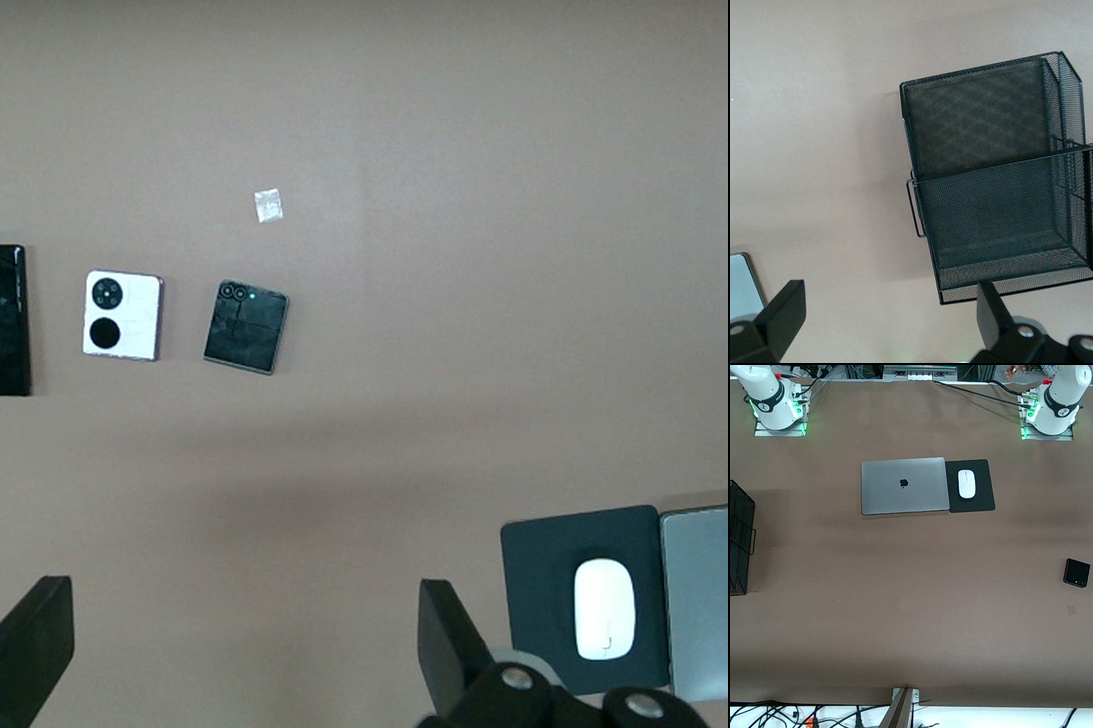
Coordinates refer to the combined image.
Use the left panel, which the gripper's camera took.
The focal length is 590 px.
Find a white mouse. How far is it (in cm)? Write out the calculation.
Location: (603, 608)
Opposite edges: (575, 608), (634, 608)
Size in pixels = 634 − 575 = 59 px
Physical size ≈ 6.0 cm
Depth = focal length × physical size ÷ size in pixels = 590 × 6.0 ÷ 59 = 60.0 cm
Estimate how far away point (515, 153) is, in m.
0.567
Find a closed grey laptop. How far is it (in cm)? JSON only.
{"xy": [713, 599], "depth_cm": 60.8}
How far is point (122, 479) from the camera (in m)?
0.632
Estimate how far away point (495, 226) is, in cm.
57.7
